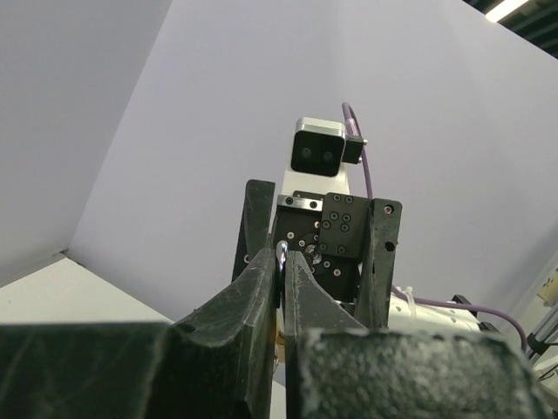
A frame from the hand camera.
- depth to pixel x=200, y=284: 929 millimeters
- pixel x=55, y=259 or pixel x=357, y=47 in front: pixel x=357, y=47
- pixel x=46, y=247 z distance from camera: 883 millimeters
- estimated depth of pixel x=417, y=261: 875 millimeters
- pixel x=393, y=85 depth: 794 millimeters
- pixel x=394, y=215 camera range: 288 millimeters
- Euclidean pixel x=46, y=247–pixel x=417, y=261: 858 millimeters
